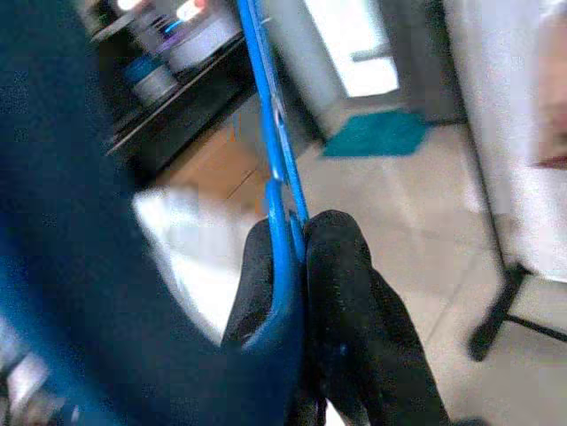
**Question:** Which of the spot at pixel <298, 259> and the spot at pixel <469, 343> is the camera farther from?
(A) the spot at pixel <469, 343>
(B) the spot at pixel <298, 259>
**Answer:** A

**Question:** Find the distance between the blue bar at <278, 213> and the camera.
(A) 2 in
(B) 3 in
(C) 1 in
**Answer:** B

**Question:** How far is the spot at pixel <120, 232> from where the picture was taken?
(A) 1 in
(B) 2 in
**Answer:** B

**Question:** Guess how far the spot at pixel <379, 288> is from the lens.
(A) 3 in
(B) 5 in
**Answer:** A

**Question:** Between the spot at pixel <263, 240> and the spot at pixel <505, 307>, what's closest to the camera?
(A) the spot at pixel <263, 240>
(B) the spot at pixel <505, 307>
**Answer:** A

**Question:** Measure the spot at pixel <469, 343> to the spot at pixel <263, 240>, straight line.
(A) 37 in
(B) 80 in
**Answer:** A

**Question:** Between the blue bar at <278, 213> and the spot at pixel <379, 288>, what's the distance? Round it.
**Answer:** 1 in

